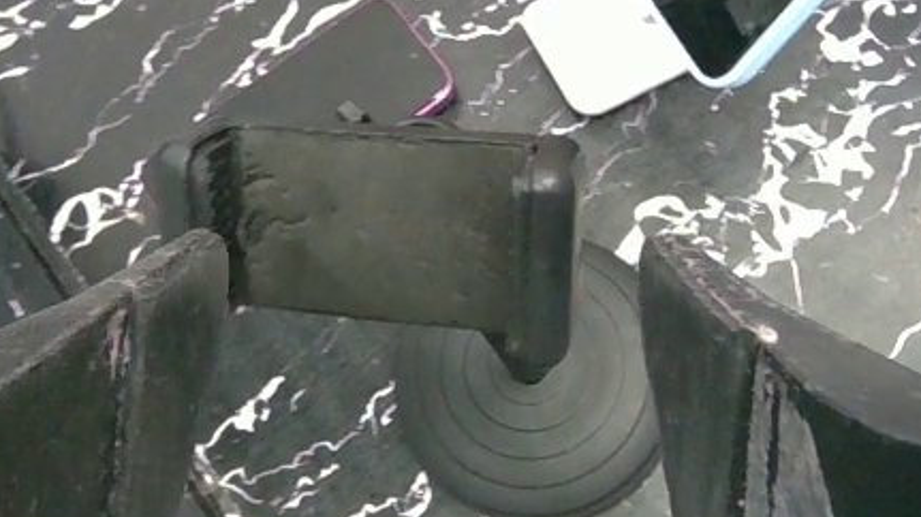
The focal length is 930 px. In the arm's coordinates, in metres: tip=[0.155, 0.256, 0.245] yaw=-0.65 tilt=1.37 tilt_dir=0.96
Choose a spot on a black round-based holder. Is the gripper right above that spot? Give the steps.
Black round-based holder: at (402, 227)
Spot straight below the gripper: (452, 286)
Gap right in the picture ≈ -0.007 m
Gap up in the picture ≈ 0.010 m
Picture right, in the arm's axes = (cos(yaw), sin(yaw)) = (cos(-0.65), sin(-0.65)) = (0.796, -0.605)
Picture up, in the arm's axes = (-sin(yaw), cos(yaw)) = (0.605, 0.796)
Move = gap right * picture right + gap up * picture up = -0.007 * (0.796, -0.605) + 0.010 * (0.605, 0.796) = (0.000, 0.012) m
Goal = tip + move = (0.155, 0.256) + (0.000, 0.012) = (0.155, 0.268) m
Distance to move = sqrt(0.000^2 + 0.012^2) = 0.012 m
Lined up (within 0.02 m)? 0.012 < 0.02, so yes
